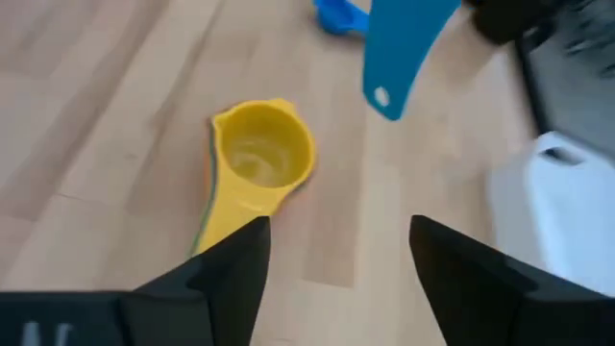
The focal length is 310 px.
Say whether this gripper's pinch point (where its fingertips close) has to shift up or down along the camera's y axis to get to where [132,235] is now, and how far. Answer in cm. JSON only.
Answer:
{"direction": "down", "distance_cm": 2.4}

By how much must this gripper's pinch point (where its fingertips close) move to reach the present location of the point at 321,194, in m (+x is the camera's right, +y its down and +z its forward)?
(0.001, 0.000, 0.180)

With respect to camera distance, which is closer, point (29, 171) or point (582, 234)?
point (29, 171)

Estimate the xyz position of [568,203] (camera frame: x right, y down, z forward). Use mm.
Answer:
(340, 37, 402)

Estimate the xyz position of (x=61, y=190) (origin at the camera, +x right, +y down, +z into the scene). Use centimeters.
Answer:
(-16.9, 1.1, 21.0)

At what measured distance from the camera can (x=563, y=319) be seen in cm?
4.8

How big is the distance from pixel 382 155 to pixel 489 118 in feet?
0.728

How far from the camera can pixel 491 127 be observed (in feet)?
1.451

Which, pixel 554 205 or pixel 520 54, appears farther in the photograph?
pixel 520 54

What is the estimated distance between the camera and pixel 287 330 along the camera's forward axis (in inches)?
9.03

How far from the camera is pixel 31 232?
0.194 m

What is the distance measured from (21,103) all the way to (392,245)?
32.0cm

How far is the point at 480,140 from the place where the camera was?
420mm

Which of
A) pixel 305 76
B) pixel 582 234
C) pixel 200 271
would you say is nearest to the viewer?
pixel 200 271

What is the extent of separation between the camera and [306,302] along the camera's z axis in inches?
9.57

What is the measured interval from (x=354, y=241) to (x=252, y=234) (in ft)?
0.680

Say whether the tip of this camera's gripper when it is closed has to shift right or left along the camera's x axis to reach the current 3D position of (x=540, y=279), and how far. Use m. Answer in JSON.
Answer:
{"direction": "right", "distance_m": 0.036}

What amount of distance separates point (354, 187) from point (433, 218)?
99mm

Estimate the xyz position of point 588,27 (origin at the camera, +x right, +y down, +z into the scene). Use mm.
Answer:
(2828, -1495, 3111)

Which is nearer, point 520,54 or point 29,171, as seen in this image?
point 29,171

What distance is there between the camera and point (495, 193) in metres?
0.365

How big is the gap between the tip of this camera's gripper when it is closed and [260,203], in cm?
9.7

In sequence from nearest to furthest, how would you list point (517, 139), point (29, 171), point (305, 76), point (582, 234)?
point (29, 171), point (305, 76), point (582, 234), point (517, 139)

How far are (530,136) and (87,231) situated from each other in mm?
567

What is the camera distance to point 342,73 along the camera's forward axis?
36.6 centimetres

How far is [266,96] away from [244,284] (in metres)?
0.256

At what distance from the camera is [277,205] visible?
0.201 m
